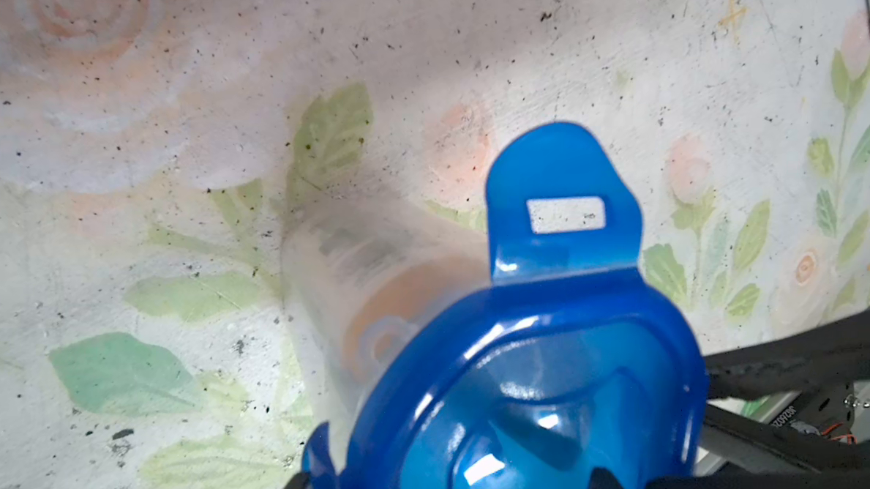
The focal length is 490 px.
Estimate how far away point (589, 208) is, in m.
0.10
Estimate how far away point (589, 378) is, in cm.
10.2
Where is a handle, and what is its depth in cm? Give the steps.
Pixel: (552, 165)
Edges: (550, 124), (569, 273)
Span in pixels = sqrt((569 - 550)^2 + (273 - 124)^2) = 150 px
True span ≈ 2.7 cm
Depth = focal length * true span / span in pixels = 490 * 2.7 / 150 = 8.8 cm
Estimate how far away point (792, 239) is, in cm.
37.2
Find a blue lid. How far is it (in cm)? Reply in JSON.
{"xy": [547, 381], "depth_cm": 9.8}
